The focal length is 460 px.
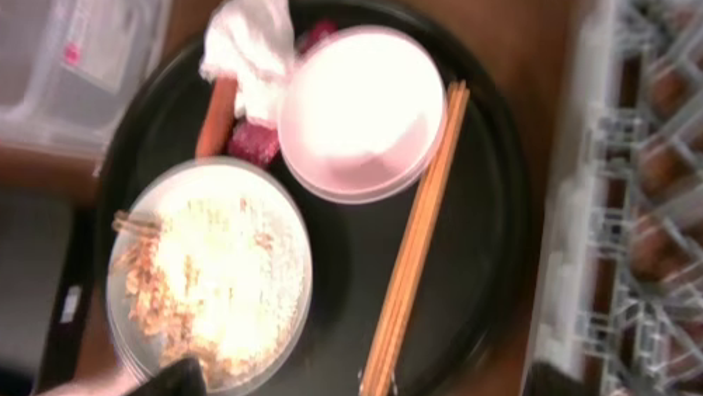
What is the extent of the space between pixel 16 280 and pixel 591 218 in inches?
19.75

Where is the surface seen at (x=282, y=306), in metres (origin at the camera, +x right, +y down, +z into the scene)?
(-0.053, 0.084, 0.351)

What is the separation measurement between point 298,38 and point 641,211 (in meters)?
0.290

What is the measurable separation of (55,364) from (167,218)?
156 mm

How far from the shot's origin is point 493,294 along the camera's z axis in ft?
1.020

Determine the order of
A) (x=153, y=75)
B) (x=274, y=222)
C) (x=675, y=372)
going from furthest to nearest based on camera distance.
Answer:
(x=153, y=75) → (x=274, y=222) → (x=675, y=372)

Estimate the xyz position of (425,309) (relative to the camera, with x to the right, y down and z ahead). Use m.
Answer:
(0.053, 0.080, 0.323)

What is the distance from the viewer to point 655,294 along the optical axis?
274 millimetres

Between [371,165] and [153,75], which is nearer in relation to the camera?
[371,165]

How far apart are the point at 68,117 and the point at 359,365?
306mm

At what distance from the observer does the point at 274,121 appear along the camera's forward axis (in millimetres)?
361

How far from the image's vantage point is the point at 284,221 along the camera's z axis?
36.3cm

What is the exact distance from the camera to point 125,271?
38.3 cm

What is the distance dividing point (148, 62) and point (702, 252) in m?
0.472

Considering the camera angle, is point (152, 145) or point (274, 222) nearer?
point (274, 222)

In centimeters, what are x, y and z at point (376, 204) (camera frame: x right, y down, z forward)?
(1.9, 0.5, 35.0)

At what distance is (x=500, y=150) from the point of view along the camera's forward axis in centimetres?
32.4

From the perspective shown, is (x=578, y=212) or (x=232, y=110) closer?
(x=578, y=212)

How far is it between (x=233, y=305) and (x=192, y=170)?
4.64 inches

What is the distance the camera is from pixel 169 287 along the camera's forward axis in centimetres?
37.0

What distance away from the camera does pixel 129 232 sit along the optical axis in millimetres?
389

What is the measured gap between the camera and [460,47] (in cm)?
33.6

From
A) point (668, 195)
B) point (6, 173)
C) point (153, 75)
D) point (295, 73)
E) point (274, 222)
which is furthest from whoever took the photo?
point (6, 173)
